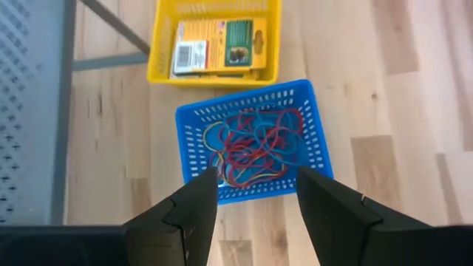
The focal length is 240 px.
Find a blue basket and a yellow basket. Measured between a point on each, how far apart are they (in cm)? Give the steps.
Blue basket: pixel (191, 159), depth ≈ 27.5 cm
Yellow basket: pixel (160, 51), depth ≈ 29.5 cm
Difference in the image plane ≈ 13.9 cm
Depth difference = 29.5 − 27.5 = 2.0 cm
Distance = √(difference in the image plane² + depth difference²) = √(13.9² + 2.0²) = 14.0 cm
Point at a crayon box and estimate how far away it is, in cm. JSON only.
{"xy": [218, 46], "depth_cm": 29.8}
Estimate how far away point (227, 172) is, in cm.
30.5
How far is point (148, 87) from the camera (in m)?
0.347
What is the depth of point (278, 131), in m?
0.296
